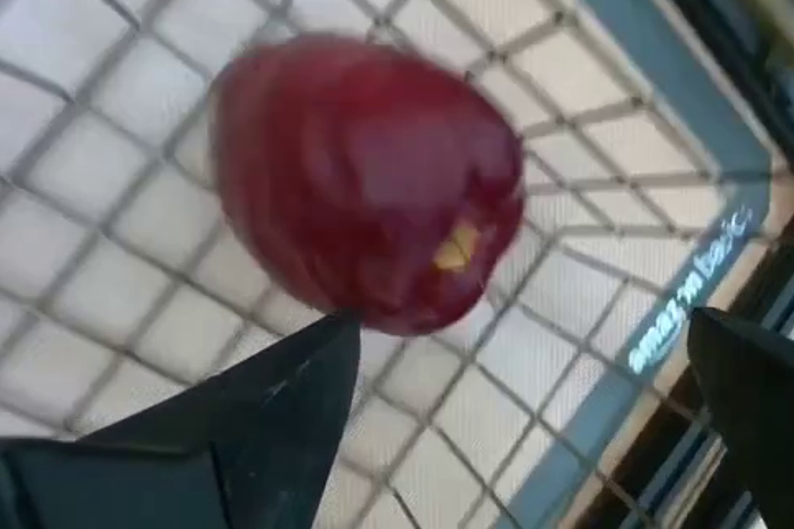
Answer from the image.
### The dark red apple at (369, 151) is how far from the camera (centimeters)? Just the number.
10.6

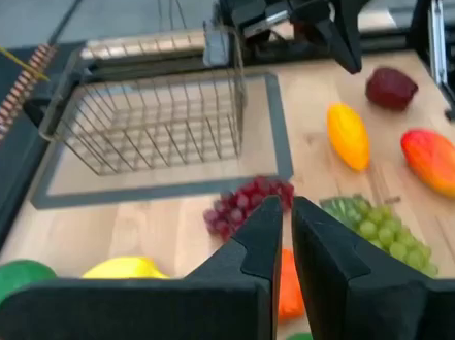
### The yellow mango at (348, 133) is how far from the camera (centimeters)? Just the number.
49.2

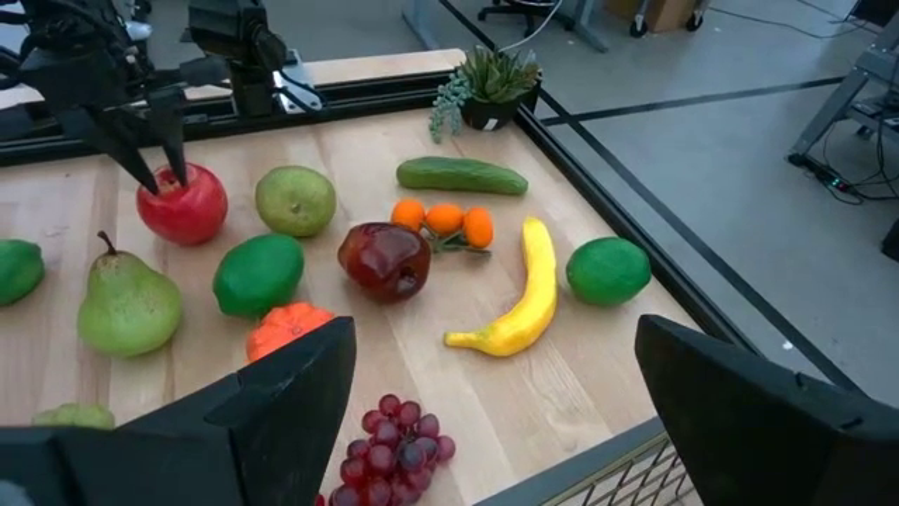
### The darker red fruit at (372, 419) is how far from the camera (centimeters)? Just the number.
34.0

